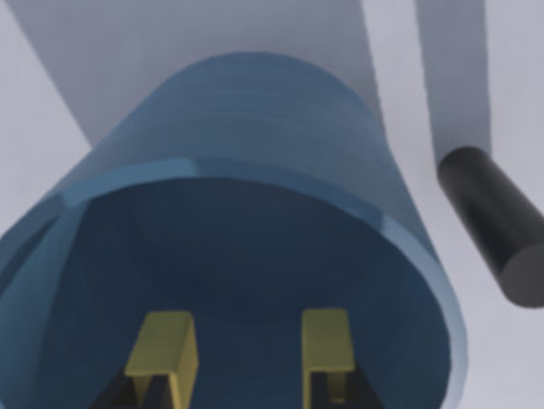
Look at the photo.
From the camera's point of view, is the spot at (x=460, y=36) or the cylinder at (x=509, y=230) farther away?
Options: the spot at (x=460, y=36) | the cylinder at (x=509, y=230)
Answer: the spot at (x=460, y=36)
Distance between the mug at (x=223, y=275) and the cylinder at (x=509, y=230) please
Options: 9.9 cm | 17.6 cm
Answer: 9.9 cm
Can you estimate how far the spot at (x=192, y=88) is from the spot at (x=327, y=84)?
Options: 16.9 cm | 3.8 cm | 10.2 cm | 6.2 cm
Answer: 3.8 cm
Is it the spot at (x=11, y=42) or the spot at (x=469, y=257) that's closer to the camera?
Options: the spot at (x=11, y=42) | the spot at (x=469, y=257)
Answer: the spot at (x=11, y=42)
What's farther from the viewpoint: the mug at (x=223, y=275) or the spot at (x=192, y=88)?
Options: the mug at (x=223, y=275) | the spot at (x=192, y=88)
Answer: the mug at (x=223, y=275)
Which is closest to the camera between the spot at (x=464, y=300) and the spot at (x=327, y=84)?
Options: the spot at (x=464, y=300) | the spot at (x=327, y=84)
Answer: the spot at (x=327, y=84)
What depth does the camera see the spot at (x=486, y=373) at?
Options: 19.4 cm | 11.6 cm
Answer: 19.4 cm
